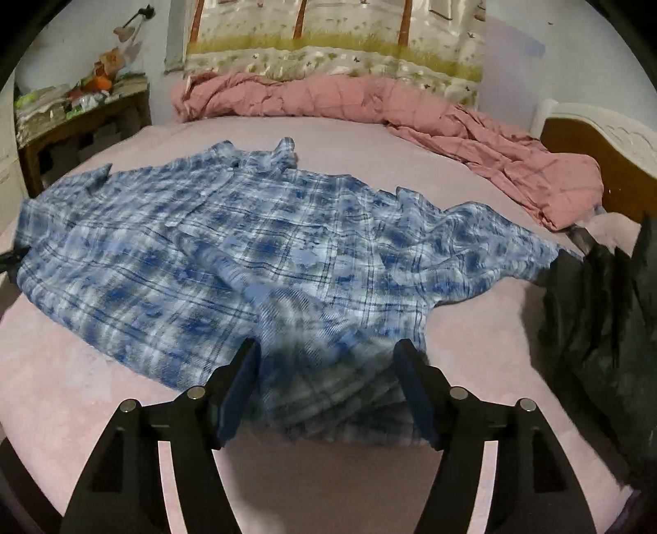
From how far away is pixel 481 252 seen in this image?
269 mm

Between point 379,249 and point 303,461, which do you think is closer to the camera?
point 303,461

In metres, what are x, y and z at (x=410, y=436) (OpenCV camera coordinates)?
(0.051, 0.097, 0.125)

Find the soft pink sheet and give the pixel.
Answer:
[122,394]

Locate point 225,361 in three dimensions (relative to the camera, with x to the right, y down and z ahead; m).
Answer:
(-0.067, 0.056, 0.152)

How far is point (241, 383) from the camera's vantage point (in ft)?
0.288

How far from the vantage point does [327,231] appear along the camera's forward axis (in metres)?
0.281

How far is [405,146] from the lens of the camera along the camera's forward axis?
25.06 inches

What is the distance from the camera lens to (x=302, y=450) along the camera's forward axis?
0.392 ft

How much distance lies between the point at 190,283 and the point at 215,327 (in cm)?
5.9

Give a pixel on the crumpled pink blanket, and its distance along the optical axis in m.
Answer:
[410,110], 0.701 m

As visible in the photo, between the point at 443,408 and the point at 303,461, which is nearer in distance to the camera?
the point at 443,408

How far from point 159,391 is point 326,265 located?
0.176 m

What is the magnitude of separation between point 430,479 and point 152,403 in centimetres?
17.9

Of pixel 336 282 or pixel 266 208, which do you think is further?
pixel 266 208

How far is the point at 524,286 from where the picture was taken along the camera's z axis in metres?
0.248

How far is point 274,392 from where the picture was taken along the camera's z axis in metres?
0.126

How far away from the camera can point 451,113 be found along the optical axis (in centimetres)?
62.7

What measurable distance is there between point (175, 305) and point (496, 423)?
21.9 cm
